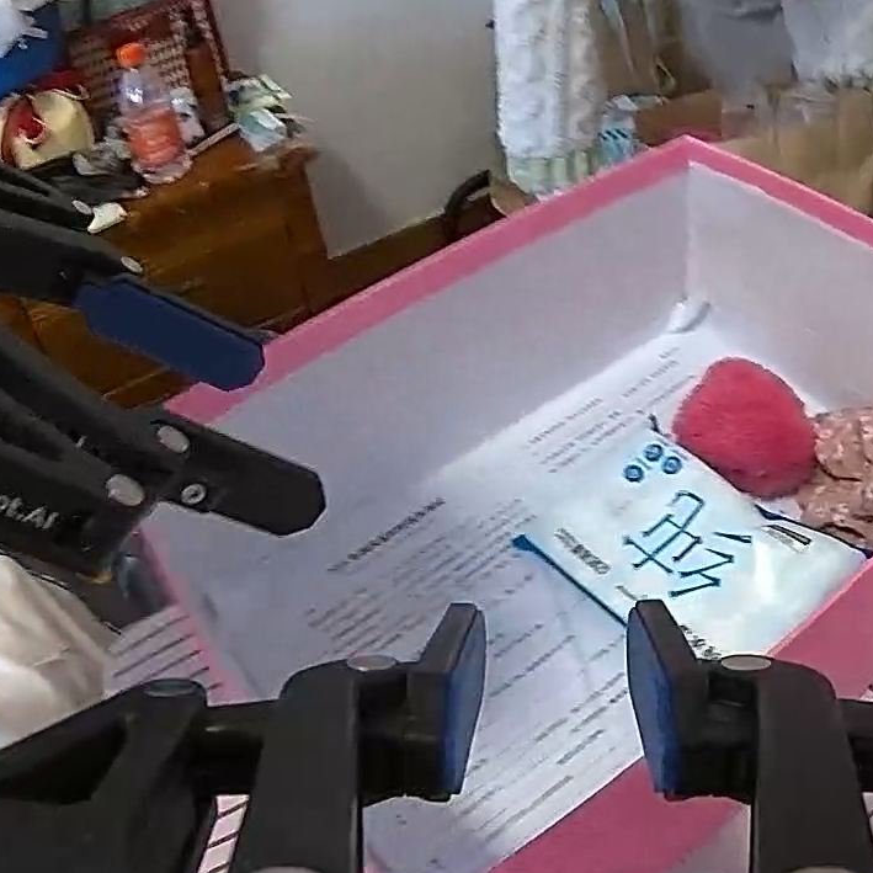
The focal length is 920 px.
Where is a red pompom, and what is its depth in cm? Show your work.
Location: (745, 419)
Opposite edges: (696, 385), (811, 474)
Size in the image = sqrt((811 - 696)^2 + (474 - 385)^2) = 145 px
Actual size ≈ 6.1 cm
Depth = focal length * actual size / size in the image = 920 * 6.1 / 145 = 38.7 cm
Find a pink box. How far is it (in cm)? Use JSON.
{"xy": [451, 392], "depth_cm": 39.2}
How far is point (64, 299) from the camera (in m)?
0.218
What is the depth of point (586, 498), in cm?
37.2
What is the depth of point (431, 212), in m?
1.645
